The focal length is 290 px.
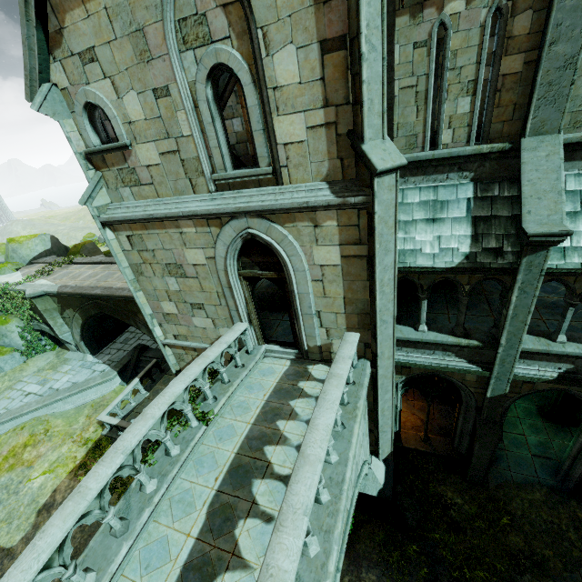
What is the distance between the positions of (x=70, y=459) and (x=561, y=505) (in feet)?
64.1

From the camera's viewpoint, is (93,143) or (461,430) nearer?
(93,143)

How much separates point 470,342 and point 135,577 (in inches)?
339

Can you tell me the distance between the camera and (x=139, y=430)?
4.99 metres

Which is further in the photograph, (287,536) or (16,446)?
(16,446)

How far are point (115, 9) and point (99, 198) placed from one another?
4.20m

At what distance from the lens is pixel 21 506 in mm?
12312

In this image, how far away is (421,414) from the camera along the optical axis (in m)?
12.8

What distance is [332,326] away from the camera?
299 inches

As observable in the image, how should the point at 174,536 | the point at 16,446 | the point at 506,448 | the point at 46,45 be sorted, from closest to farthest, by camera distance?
the point at 174,536 → the point at 46,45 → the point at 506,448 → the point at 16,446

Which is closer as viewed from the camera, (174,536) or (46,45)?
(174,536)

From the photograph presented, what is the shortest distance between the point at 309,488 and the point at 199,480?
2.90 m

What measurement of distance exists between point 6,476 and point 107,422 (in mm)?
6108

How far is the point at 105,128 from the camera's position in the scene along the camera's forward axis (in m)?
7.53

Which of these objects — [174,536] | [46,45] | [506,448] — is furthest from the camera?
[506,448]

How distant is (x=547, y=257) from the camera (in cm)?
613

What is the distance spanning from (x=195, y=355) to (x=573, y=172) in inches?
452

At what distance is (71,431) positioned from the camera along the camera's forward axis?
49.3 feet

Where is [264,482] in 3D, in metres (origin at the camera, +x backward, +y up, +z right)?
(-5.37, -3.53, -0.50)

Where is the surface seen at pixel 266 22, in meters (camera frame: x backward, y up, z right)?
(-4.87, 4.49, -0.40)

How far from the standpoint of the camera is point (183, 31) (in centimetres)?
542

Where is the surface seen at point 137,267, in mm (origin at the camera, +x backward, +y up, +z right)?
(-8906, 710, -4690)

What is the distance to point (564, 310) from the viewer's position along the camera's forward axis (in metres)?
7.05
